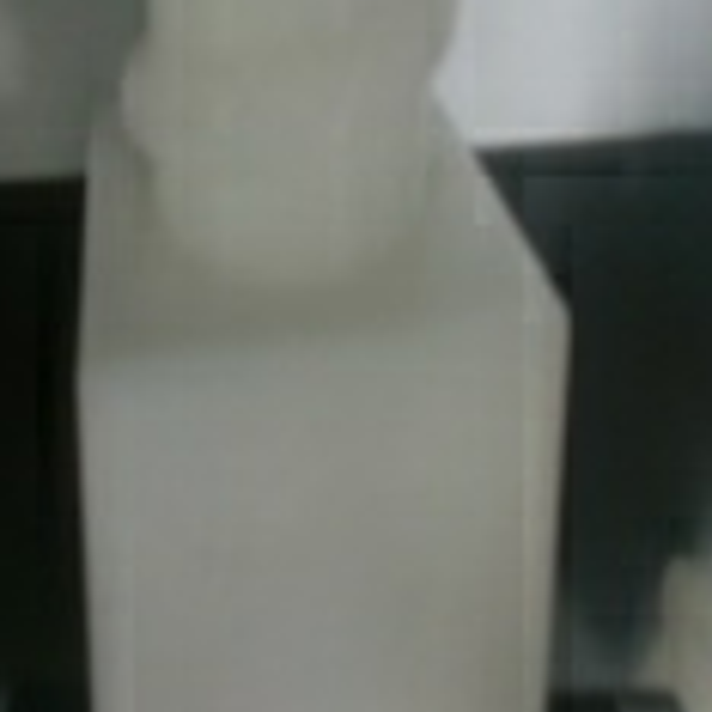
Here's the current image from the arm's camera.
What distance separates pixel (21, 672) from the camera? Use a full sentence.
From the lens, pixel (21, 672) is about 9.9 cm away.
Along the viewing direction, how far away is pixel (9, 386)? Use a full sentence.
The estimated depth of pixel (9, 386) from the camera is 9.0 cm.
Camera-to-pixel (672, 459) range? Use a full sentence.
From the lens, pixel (672, 459) is about 10.3 cm away.
Not the pixel distance, the real one: how far is pixel (9, 386) from pixel (57, 246)? Use a full sentence.
distance from pixel (9, 386) to pixel (57, 246) is roughly 1.0 cm
What depth would a depth sensor at the camera report for pixel (672, 568)? Use a full sentence.
Pixel (672, 568) sits 10.6 cm from the camera.
Depth estimate for pixel (57, 246), please. Use a full sentence.
Along the camera's viewing axis, pixel (57, 246) is 8.7 cm out.
